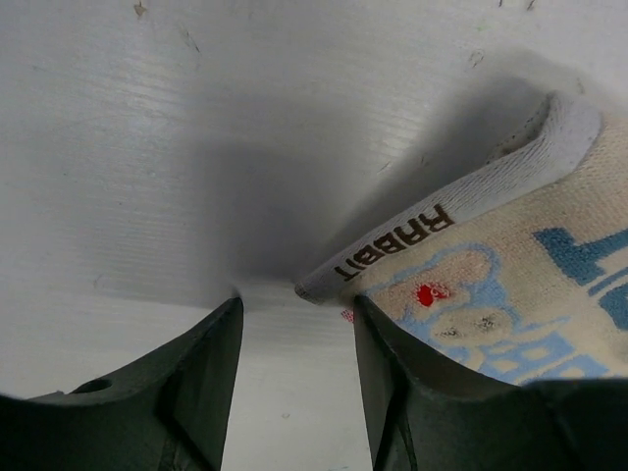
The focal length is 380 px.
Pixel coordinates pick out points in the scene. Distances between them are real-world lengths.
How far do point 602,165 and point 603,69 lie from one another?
0.103ft

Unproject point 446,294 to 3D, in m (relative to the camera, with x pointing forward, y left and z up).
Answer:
(0.139, -0.046, -0.020)

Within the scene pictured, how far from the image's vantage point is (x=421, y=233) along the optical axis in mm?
117

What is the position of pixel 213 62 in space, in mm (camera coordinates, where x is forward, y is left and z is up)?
(95, 27, 44)

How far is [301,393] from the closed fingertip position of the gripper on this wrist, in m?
0.07

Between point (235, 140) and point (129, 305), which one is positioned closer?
point (235, 140)

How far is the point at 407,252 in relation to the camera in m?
0.13

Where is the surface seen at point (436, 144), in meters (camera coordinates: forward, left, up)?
(0.114, -0.035, 0.028)

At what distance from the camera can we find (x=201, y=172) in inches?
4.46

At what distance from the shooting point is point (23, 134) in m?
0.10

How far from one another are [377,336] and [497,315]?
66 millimetres

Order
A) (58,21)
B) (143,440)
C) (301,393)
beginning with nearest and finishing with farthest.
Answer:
(143,440) → (58,21) → (301,393)

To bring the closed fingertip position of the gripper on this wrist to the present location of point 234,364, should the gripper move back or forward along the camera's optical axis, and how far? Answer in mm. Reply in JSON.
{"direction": "back", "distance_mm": 19}

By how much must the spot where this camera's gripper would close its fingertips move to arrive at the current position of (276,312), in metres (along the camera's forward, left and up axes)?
(0.004, 0.009, -0.005)

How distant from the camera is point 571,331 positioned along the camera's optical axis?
15.8 centimetres

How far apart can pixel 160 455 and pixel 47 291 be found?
0.10 metres

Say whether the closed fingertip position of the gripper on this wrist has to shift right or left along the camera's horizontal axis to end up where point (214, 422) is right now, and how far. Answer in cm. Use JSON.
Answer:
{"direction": "left", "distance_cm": 2.0}

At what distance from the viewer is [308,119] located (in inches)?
4.19

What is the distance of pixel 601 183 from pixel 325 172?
7.4 cm

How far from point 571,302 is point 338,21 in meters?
0.13

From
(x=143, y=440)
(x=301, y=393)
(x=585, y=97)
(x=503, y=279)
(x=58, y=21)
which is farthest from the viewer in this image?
(x=301, y=393)

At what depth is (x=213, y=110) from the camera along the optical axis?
103mm

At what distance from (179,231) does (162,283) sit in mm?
25

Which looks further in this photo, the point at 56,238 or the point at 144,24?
the point at 56,238

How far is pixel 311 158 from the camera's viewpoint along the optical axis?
0.11 meters

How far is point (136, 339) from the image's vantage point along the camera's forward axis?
0.15 m

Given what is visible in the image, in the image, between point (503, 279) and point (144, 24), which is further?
point (503, 279)
